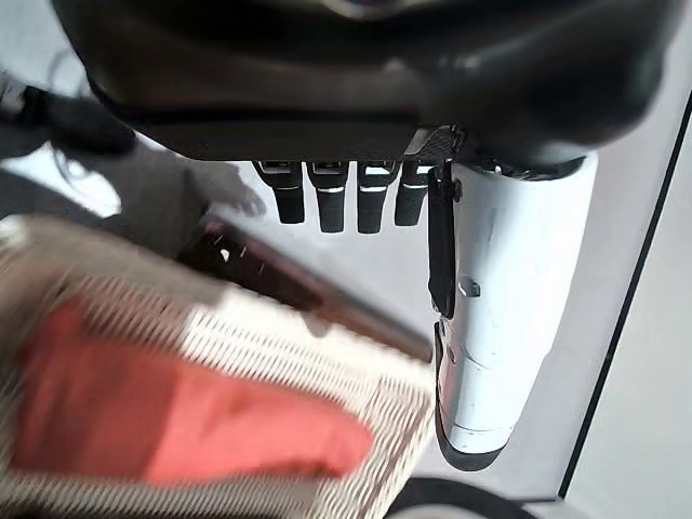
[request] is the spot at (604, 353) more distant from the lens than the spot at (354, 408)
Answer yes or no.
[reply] yes
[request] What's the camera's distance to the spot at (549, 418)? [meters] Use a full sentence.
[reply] The distance from the camera to the spot at (549, 418) is 1.205 metres.
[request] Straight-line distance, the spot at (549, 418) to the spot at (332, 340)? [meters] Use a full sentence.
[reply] The straight-line distance between the spot at (549, 418) and the spot at (332, 340) is 1.291 metres.
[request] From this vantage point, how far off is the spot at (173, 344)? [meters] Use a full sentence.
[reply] From the viewpoint of this photo, the spot at (173, 344) is 0.250 metres away.
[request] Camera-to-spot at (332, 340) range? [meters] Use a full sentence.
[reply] The camera sees the spot at (332, 340) at a depth of 0.241 metres.
